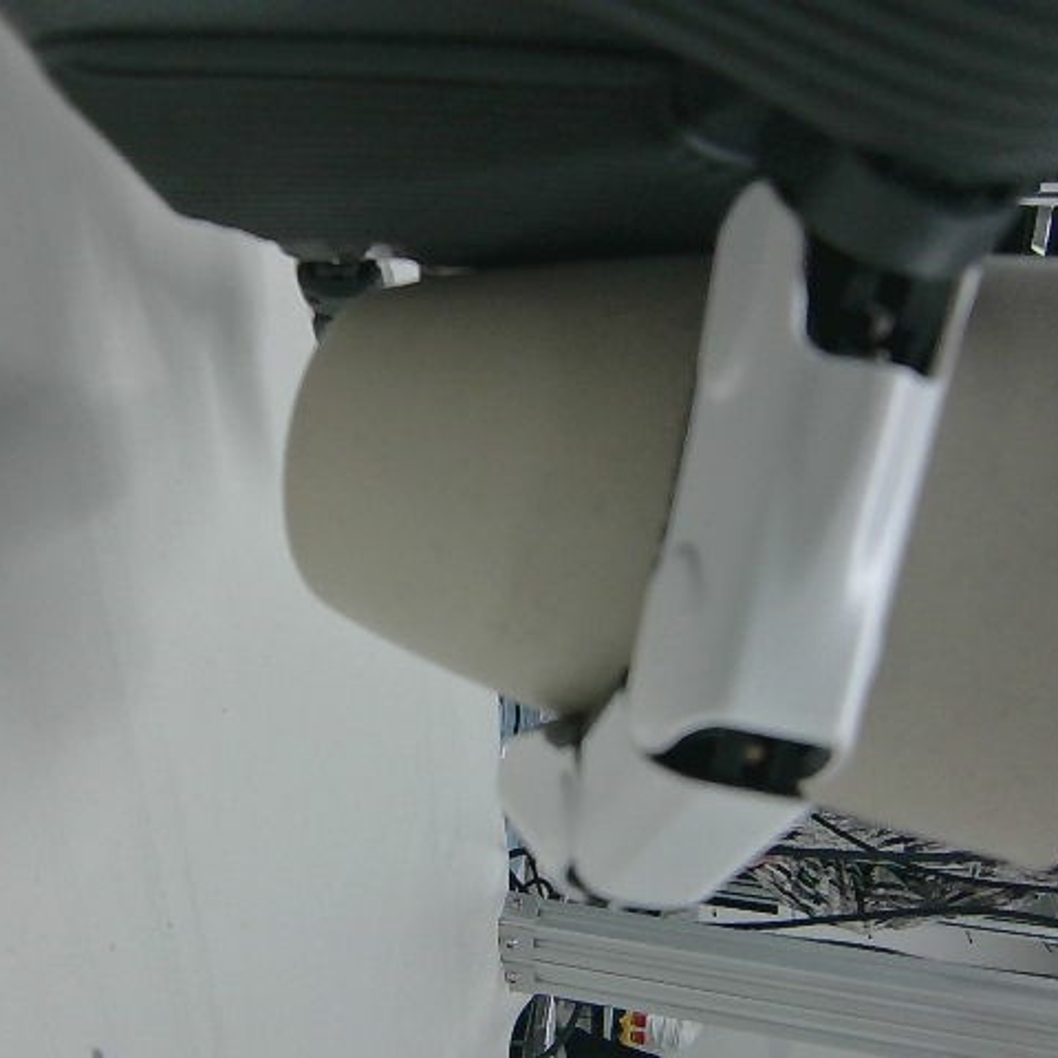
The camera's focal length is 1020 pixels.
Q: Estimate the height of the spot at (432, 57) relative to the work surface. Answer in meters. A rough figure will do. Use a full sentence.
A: Measured up from the work surface, the spot at (432, 57) is at 0.11 m.
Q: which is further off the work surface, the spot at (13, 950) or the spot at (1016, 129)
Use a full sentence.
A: The one that's higher is the spot at (1016, 129).
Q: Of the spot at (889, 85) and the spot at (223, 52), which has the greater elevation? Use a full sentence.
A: The one that's higher is the spot at (889, 85).
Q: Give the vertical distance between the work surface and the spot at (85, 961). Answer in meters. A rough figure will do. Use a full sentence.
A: The spot at (85, 961) is 0.00 m above the work surface.
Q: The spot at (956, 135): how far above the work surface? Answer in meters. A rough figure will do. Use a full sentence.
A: The spot at (956, 135) is 0.15 m above the work surface.
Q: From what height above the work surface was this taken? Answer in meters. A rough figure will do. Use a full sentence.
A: The camera is 0.14 m above the work surface.
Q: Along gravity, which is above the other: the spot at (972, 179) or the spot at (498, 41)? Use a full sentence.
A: Of the spot at (972, 179) and the spot at (498, 41), the spot at (972, 179) is higher.
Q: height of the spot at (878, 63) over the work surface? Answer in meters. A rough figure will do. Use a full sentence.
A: Measured up from the work surface, the spot at (878, 63) is at 0.14 m.
